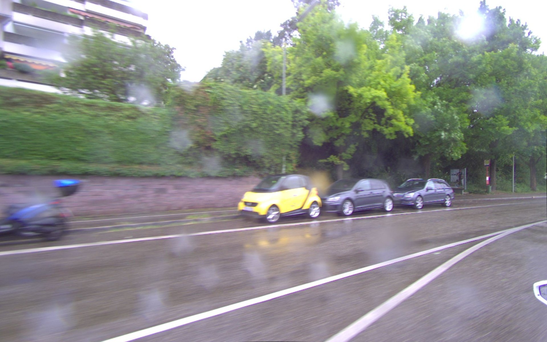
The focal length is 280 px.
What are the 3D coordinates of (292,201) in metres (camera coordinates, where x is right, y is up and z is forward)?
(0.55, -0.92, 9.34)

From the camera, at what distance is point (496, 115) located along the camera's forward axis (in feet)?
60.9

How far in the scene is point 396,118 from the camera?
14.8 m

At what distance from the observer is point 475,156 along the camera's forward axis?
32.7 meters

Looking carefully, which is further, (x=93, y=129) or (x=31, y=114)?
(x=93, y=129)

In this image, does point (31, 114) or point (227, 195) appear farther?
point (227, 195)

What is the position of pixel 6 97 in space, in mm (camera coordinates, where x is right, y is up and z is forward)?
(-7643, 2081, 7978)

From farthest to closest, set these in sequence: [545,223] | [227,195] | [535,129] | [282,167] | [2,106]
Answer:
[535,129]
[282,167]
[227,195]
[545,223]
[2,106]

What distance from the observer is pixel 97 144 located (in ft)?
29.8

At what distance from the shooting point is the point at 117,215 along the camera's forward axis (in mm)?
8458

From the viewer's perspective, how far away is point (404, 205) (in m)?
13.6

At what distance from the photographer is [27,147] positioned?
813 cm

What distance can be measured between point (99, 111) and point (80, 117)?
575 millimetres

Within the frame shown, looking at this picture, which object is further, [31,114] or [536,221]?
[536,221]

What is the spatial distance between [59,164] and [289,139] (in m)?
9.33

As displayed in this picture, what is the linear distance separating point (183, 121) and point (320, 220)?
20.4 ft

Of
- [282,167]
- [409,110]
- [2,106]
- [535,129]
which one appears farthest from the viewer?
[535,129]

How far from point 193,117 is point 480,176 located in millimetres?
33461

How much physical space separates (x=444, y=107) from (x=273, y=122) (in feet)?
39.5

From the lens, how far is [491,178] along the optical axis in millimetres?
29882

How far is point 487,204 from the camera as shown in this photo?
1443cm

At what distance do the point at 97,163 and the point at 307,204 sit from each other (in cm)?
708

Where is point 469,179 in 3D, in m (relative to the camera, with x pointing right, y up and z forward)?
(22.54, -0.68, 32.54)
